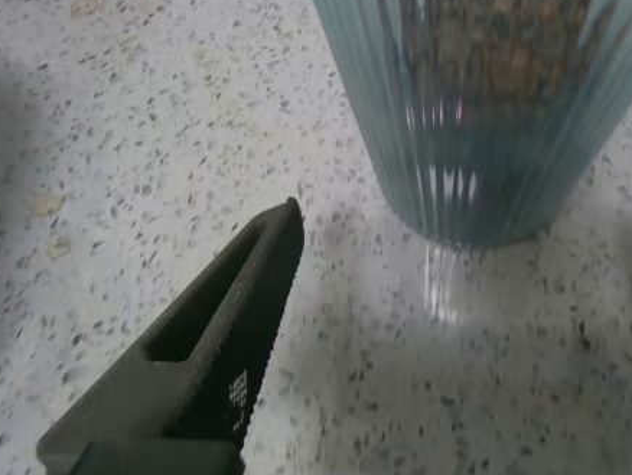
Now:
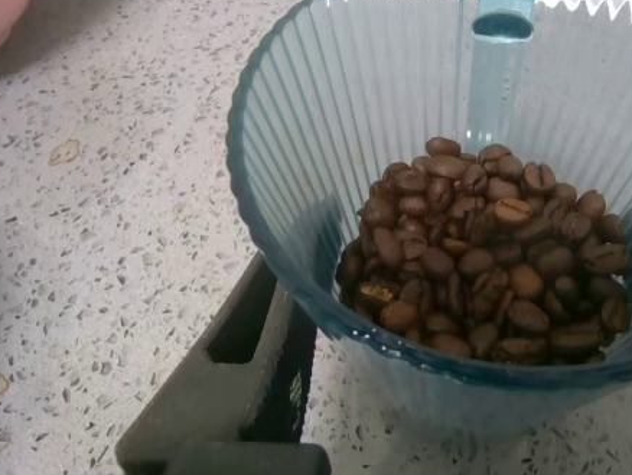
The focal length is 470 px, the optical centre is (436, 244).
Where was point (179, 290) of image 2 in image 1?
[207, 126]
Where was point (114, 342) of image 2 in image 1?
[152, 169]
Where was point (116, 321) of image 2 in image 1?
[151, 152]
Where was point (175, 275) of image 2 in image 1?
[202, 112]
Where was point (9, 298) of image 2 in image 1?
[51, 133]
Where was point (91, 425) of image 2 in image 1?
[139, 235]
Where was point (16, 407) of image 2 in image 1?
[72, 221]
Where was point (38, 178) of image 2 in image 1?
[62, 29]
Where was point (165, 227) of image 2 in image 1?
[188, 71]
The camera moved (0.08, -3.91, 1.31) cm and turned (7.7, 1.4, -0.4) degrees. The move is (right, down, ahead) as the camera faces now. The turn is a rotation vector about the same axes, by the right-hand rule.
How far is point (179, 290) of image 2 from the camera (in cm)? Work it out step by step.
Same point in image 1: (207, 126)
Lens distortion: small
With the camera's turn undone = (207, 126) rotated by (-7.7, -1.4, 0.4) degrees = (199, 189)
Disparity in y = 189 - 290 = -101 px
Pixels from centre = 189 - 244 = -55 px
Depth = (focal length * move down - pixels from centre * move ahead) / disparity = (470 * (-3.91) - (-55) * 1.31) / (-101) = (-1837.7 - (-72.05)) / (-101) = -1765.65 / (-101) = 17.5 cm
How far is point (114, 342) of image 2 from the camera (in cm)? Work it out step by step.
Same point in image 1: (152, 169)
Lens distortion: small
With the camera's turn undone = (152, 169) rotated by (-7.7, -1.4, 0.4) degrees = (140, 230)
Disparity in y = 230 - 342 = -112 px
Pixels from centre = 230 - 244 = -14 px
Depth = (focal length * move down - pixels from centre * move ahead) / disparity = (470 * (-3.91) - (-14) * 1.31) / (-112) = (-1837.7 - (-18.34)) / (-112) = -1819.36 / (-112) = 16.2 cm
